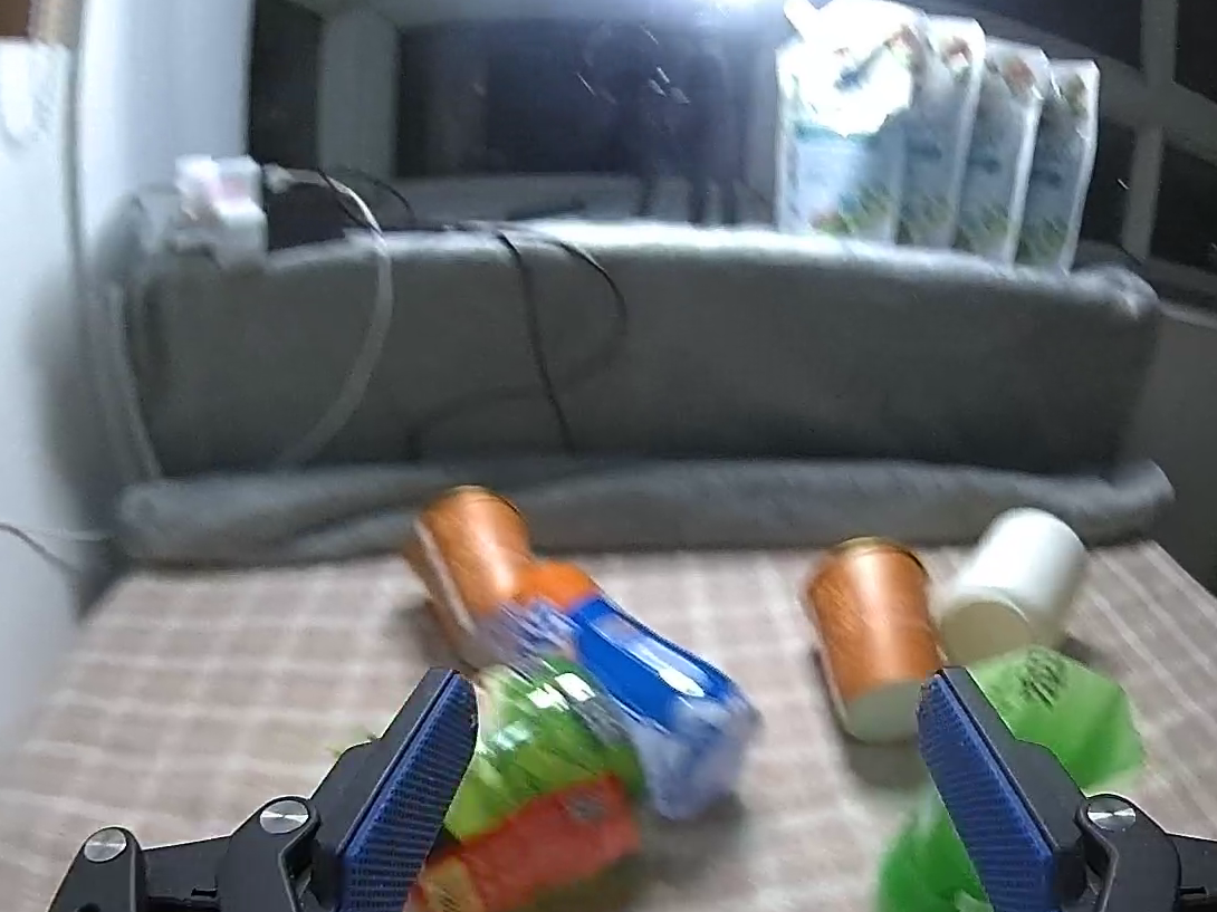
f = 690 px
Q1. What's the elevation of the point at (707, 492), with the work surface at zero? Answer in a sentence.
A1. Measured up from the work surface, the point at (707, 492) is at 1.5 in.

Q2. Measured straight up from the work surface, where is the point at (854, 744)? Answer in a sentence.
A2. Relative to the work surface, the height of the point at (854, 744) is 0.0 in.

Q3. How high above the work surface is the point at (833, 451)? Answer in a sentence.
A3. Measured up from the work surface, the point at (833, 451) is at 2.0 in.

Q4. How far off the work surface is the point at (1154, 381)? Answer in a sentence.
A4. Relative to the work surface, the height of the point at (1154, 381) is 4.9 in.

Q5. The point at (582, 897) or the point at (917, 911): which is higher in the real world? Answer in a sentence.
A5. The one that's higher is the point at (917, 911).

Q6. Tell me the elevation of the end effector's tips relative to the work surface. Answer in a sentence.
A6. To bring its tips level with the work surface, the hand must descend 6.1 in.

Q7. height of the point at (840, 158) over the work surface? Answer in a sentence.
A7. Relative to the work surface, the height of the point at (840, 158) is 10.3 in.

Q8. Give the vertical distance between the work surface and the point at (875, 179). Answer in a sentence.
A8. Relative to the work surface, the height of the point at (875, 179) is 9.8 in.

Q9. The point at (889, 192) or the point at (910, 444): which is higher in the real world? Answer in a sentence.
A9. The one that's higher is the point at (889, 192).

